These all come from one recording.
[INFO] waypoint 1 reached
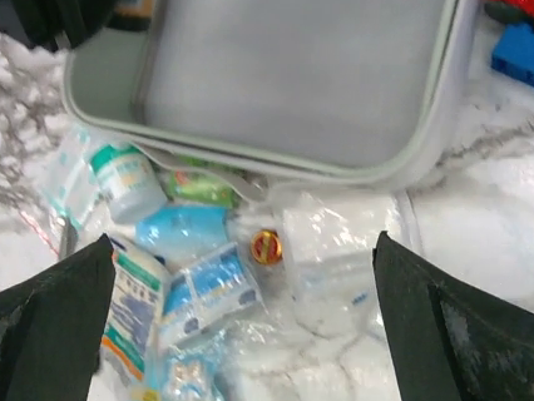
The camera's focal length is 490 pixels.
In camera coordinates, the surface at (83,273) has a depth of 12.4 cm.
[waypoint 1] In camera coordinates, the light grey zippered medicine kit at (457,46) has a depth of 25.1 cm.
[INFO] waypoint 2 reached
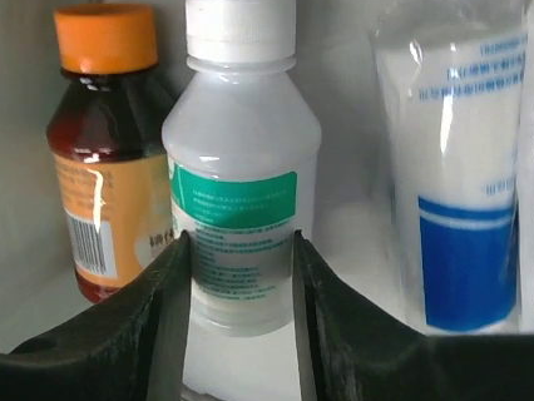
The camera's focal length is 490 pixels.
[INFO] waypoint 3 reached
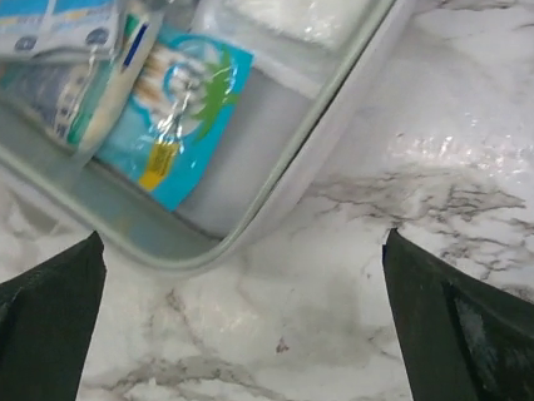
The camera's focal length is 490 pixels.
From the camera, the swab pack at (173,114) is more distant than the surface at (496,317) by 17.5 cm.
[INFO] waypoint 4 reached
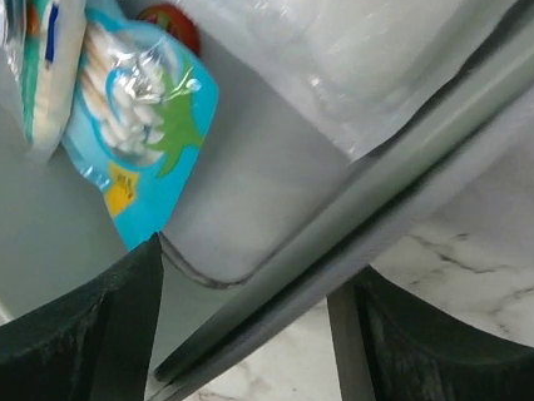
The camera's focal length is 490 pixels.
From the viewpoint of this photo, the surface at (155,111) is 15.6 cm away.
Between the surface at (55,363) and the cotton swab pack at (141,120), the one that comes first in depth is the surface at (55,363).
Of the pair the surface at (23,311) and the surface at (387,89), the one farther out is the surface at (23,311).
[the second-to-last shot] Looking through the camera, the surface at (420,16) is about 26.9 cm away.
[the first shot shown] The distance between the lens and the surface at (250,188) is 36.4 cm.
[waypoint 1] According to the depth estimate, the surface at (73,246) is 45.0 cm from the camera.
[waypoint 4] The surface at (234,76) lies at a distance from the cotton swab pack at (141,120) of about 3.4 cm.
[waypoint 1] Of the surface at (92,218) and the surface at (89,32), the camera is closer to the surface at (89,32).
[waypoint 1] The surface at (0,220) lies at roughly 49.2 cm from the camera.
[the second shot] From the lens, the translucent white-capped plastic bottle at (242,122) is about 12.3 cm away.
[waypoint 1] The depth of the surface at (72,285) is 11.7 cm.
